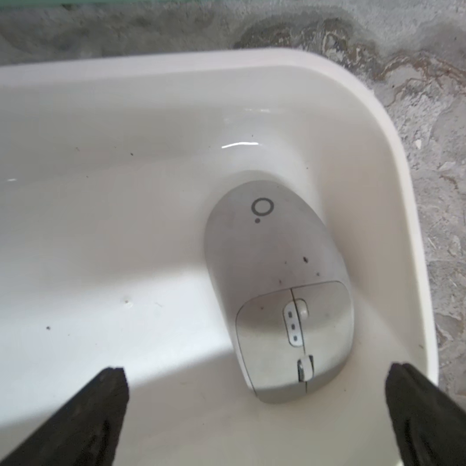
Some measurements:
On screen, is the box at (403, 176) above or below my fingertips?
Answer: In the photo, the box at (403, 176) is above the fingertips.
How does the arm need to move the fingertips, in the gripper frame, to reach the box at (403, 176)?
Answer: 5.5 cm right, 4.8 cm up and 4.0 cm forward, gripper frame.
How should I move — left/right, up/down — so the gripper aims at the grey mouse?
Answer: Roughly 1.0 cm right and 0.2 cm up.
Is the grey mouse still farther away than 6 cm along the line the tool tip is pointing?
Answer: no
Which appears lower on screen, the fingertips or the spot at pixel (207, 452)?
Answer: The spot at pixel (207, 452) is lower in the image.
